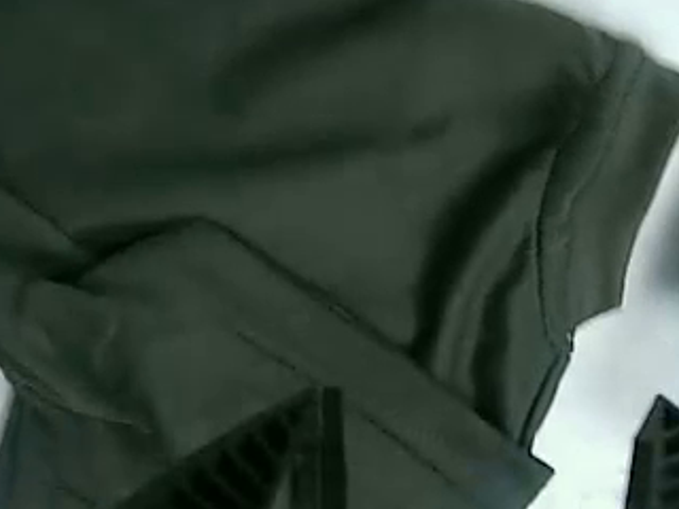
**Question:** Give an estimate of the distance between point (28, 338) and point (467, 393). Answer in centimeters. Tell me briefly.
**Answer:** About 11.7 cm, straight-line.

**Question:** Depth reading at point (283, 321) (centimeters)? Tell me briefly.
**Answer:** Somewhere near 25.7 cm.

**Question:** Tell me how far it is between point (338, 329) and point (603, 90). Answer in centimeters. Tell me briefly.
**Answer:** Just about 9.6 cm.

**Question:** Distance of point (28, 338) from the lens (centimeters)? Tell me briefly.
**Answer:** Roughly 25.1 cm from the viewpoint.

